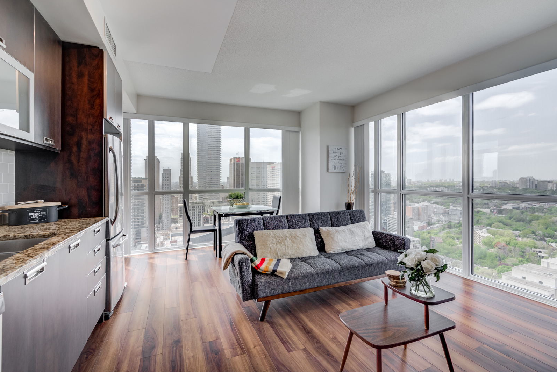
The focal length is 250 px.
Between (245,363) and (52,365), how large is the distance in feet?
3.46

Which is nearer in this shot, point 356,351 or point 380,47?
point 356,351

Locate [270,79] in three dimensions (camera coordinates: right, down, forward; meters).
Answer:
(-0.12, -1.56, 3.72)

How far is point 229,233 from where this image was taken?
5.08 meters

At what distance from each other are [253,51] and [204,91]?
156cm

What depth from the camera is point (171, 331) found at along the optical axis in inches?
82.5

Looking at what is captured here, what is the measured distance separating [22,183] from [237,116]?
344cm

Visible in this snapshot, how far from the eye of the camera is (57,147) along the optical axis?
2.06 meters

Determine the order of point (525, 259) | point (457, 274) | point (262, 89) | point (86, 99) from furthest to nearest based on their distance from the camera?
point (262, 89) → point (457, 274) → point (525, 259) → point (86, 99)

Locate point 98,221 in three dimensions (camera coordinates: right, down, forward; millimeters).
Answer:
(-1450, 286, 2051)

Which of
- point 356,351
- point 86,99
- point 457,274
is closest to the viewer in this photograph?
point 356,351

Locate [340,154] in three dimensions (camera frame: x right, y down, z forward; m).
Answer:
(1.18, -0.62, 4.90)

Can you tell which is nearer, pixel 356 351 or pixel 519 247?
pixel 356 351

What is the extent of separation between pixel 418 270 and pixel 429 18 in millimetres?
2245

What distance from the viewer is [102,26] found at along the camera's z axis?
212cm

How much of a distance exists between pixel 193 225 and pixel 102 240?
2544 millimetres

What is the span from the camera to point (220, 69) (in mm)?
3381

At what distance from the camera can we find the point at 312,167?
16.4 feet

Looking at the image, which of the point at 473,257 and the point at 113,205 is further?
the point at 473,257

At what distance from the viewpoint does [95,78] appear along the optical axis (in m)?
2.21

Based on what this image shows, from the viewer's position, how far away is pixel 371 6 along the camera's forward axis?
2181mm

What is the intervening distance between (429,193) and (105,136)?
404 cm

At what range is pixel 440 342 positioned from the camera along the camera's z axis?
1.94 meters
